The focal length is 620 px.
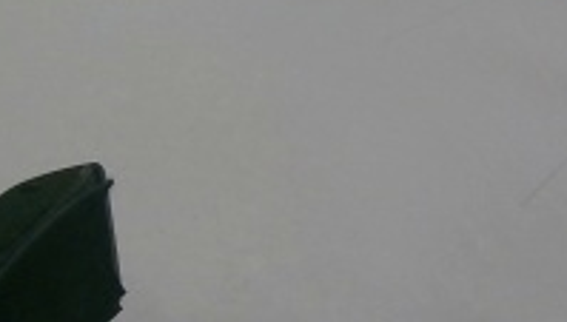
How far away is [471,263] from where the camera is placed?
19.8 cm

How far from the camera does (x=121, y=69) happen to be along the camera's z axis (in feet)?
0.942

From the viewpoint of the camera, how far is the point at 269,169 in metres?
0.233

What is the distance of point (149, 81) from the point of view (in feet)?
0.922

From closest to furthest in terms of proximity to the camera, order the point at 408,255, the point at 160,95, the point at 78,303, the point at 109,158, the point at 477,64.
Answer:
the point at 78,303 → the point at 408,255 → the point at 109,158 → the point at 160,95 → the point at 477,64

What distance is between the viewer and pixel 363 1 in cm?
37.1

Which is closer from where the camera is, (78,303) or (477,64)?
(78,303)

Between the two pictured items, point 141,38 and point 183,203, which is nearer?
point 183,203

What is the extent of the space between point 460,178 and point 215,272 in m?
0.102

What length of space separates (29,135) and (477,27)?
0.796 feet

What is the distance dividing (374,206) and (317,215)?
0.070 ft

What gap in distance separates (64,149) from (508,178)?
0.553 feet

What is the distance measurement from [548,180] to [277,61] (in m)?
0.138

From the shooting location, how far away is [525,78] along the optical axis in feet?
0.995

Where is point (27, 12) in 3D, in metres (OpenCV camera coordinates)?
(-0.127, -0.074, 0.329)

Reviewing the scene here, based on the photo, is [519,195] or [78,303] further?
[519,195]

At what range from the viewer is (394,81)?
0.293 metres

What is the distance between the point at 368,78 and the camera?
294 mm

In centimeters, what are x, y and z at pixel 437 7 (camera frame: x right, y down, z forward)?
(9.5, -9.4, 37.1)

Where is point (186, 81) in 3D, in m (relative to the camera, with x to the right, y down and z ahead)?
(-0.042, -0.035, 0.283)

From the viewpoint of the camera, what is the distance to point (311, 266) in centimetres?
19.5

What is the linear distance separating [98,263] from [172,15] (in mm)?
267

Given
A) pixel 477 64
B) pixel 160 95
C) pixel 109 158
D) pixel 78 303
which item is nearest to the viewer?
pixel 78 303
